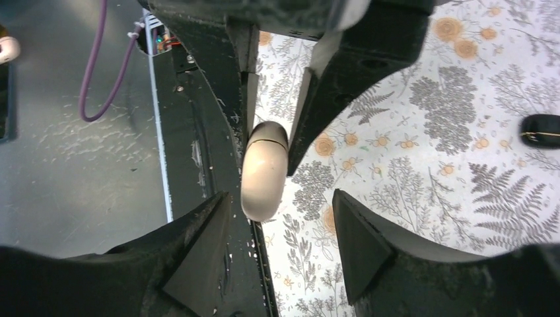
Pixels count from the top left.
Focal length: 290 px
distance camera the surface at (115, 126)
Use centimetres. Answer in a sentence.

The surface at (115, 126) sits 49.2 centimetres from the camera.

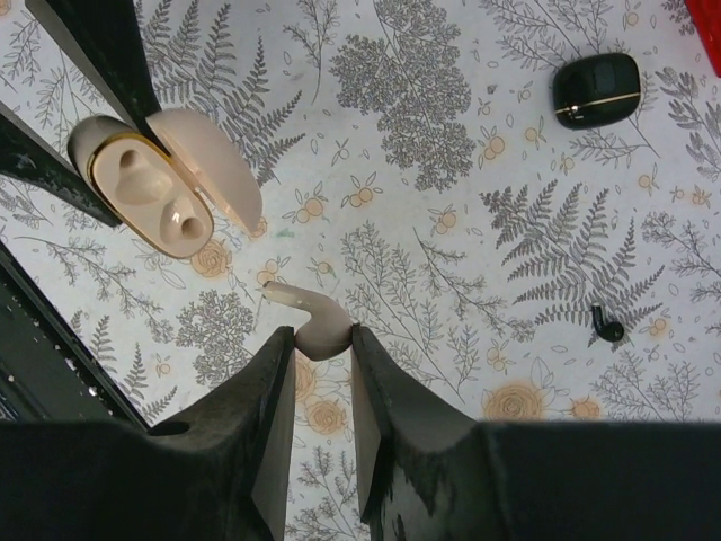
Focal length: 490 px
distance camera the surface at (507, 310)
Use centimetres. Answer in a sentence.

The surface at (507, 310) sits 36.2 centimetres from the camera.

